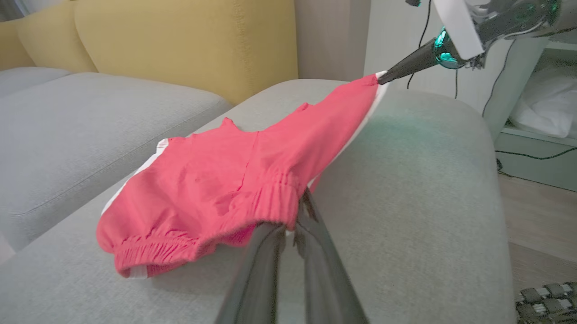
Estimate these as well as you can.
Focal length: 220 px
(1) Taking depth into account, what's the distance between the surface at (367,203) and the surface at (510,192)? Answer in a sentence.
Solution: The distance of the surface at (367,203) from the surface at (510,192) is about 936 millimeters.
(2) Taking depth into account, what's the distance between the surface at (514,51) and the surface at (366,236)? Answer in a sentence.
Solution: The distance of the surface at (514,51) from the surface at (366,236) is about 923 millimeters.
(3) Taking depth into account, what's the distance between the surface at (154,105) and the surface at (227,50)? Answer in a sentence.
Solution: The distance of the surface at (154,105) from the surface at (227,50) is about 259 millimeters.
(4) Can you tell how far the surface at (227,50) is from the camera? Answer in a sentence.
Solution: The estimated depth of the surface at (227,50) from the camera is 632 millimeters.
(5) At what distance from the camera does the surface at (510,192) appear? Answer in a sentence.
Solution: Seen from the camera, the surface at (510,192) lies at a depth of 797 millimeters.
(6) Depth comparison between the surface at (367,203) and the surface at (514,51): which is farther? Answer in a sentence.
Solution: Of the surface at (367,203) and the surface at (514,51), the camera is farther from the surface at (514,51).
(7) What's the camera's distance to the surface at (99,35)? Answer in a sentence.
Solution: Along the camera's viewing axis, the surface at (99,35) is 961 millimeters out.
